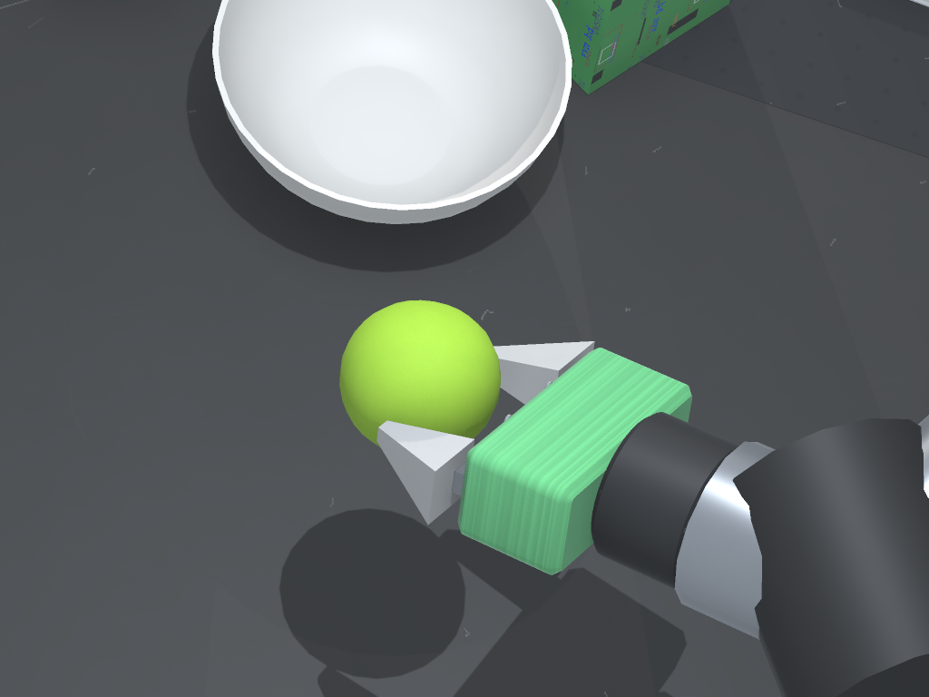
Q: How far back from the lens is the bowl at 393,98, in meters? Answer in a sentence.
A: The bowl at 393,98 appears at a camera distance of 1.93 metres.
Q: Give the 3D distance separating the bowl at 393,98 and point 272,386. Answer in meters. Answer in a sentence.
A: distance from the bowl at 393,98 to point 272,386 is roughly 0.18 metres
Q: Guess how far point 754,642 is from the lens. Answer in meters. Answer in a sentence.
A: In camera coordinates, point 754,642 has a depth of 1.81 metres.
Q: Say the depth of point 829,43. Answer in meters. Answer in a sentence.
A: Point 829,43 lies at roughly 1.99 metres from the camera.
Q: Point 372,71 — depth, in meters? Answer in a sentence.
A: Point 372,71 is at a depth of 1.94 metres.
Q: I want to know how far point 499,42 is from the camera. Answer in meters. Answer in a sentence.
A: Point 499,42 sits 1.93 metres from the camera.
Q: Camera-to-point 272,386 range, in meters? Answer in a sentence.
A: The scene depth at point 272,386 is 1.85 metres.
